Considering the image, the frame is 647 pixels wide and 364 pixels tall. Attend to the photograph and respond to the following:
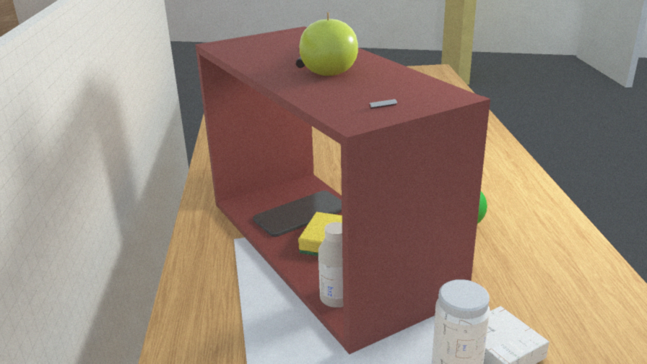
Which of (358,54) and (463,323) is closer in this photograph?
(463,323)

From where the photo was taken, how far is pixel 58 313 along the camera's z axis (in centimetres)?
82.3

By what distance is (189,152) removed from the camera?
2804mm

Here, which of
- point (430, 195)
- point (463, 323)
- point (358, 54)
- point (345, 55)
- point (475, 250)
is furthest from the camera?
point (475, 250)

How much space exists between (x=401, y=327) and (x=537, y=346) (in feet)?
0.565

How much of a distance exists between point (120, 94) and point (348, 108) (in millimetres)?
661

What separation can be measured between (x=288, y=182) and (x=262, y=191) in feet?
0.189

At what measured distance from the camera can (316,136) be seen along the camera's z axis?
4.608 ft

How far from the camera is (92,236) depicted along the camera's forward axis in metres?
0.984

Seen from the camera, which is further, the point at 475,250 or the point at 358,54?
the point at 475,250

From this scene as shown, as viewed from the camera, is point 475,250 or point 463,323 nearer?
point 463,323

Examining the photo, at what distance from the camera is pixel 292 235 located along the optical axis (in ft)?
3.302

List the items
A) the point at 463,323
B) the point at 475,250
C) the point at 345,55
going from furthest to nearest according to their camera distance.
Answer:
the point at 475,250, the point at 345,55, the point at 463,323

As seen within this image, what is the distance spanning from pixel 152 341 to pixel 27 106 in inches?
13.54

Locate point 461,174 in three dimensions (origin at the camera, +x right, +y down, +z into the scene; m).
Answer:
(0.170, -0.009, 0.751)

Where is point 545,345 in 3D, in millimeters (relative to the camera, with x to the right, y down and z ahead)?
(273, 201, 747)

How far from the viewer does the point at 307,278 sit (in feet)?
2.952

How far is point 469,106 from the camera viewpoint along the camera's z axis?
2.335ft

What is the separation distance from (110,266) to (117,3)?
53.3cm

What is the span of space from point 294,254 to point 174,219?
81.4 cm

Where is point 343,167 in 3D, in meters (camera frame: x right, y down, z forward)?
(0.022, -0.016, 0.659)

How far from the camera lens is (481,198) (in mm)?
1004

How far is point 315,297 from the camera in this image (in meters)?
0.860
